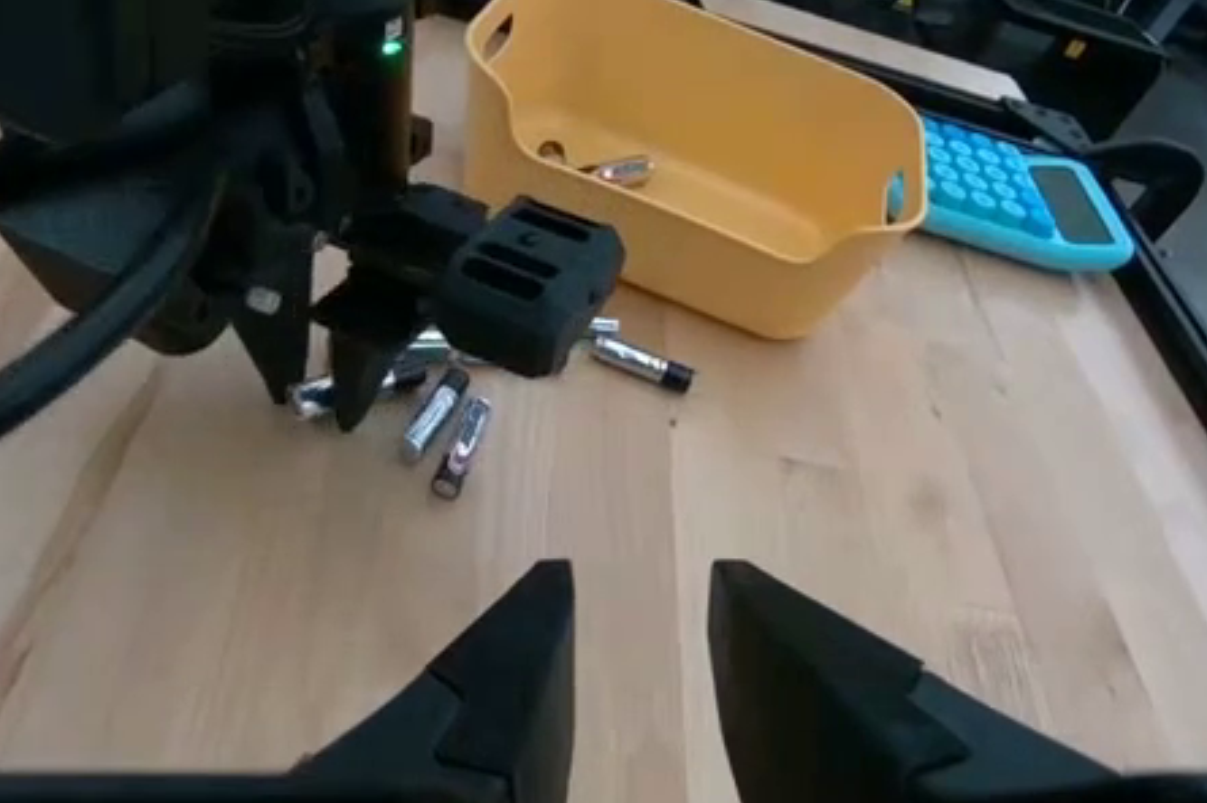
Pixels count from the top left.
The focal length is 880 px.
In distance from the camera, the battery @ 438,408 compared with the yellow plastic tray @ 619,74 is closer.
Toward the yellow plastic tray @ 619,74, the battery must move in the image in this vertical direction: up.
